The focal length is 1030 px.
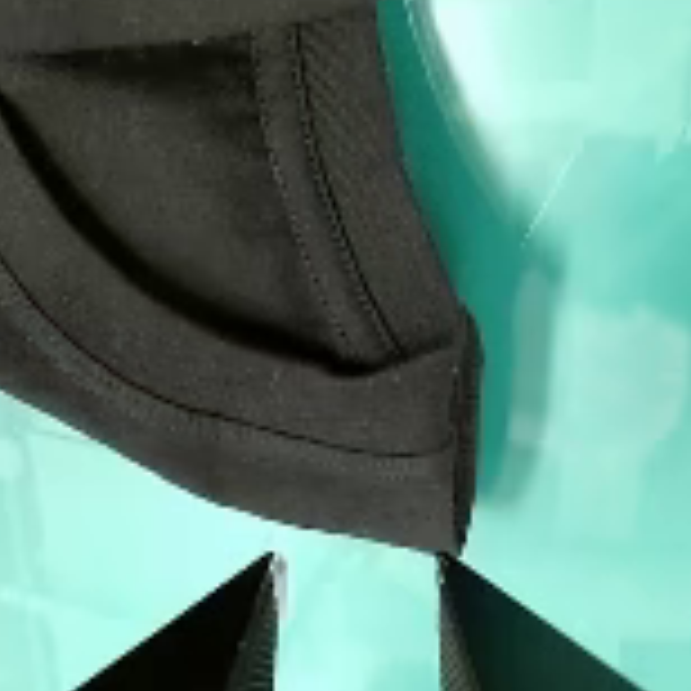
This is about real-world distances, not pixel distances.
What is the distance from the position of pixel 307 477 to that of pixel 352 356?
2.9 centimetres

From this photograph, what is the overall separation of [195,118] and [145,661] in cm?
11.7

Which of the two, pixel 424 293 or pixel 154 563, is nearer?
pixel 424 293

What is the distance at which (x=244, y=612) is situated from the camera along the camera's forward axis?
0.137 meters

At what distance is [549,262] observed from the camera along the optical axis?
0.213m

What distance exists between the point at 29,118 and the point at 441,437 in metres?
0.106

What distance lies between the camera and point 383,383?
0.659 ft

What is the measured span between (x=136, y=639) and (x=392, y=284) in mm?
147

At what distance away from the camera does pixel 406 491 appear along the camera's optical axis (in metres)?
0.209

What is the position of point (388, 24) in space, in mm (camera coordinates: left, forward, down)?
(-8, 206, -62)

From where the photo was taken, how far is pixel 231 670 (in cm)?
12.3

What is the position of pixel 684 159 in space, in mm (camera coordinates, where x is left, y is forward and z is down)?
(-63, 199, -35)

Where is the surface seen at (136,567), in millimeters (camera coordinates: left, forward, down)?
(57, 277, 61)

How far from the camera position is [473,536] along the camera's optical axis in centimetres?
24.1

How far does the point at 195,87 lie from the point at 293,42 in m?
0.021

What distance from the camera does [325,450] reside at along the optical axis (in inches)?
8.20

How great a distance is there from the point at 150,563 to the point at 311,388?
99 mm

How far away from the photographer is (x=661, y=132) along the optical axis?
0.198m

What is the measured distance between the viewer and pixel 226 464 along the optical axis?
217 mm

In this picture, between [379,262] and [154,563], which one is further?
[154,563]
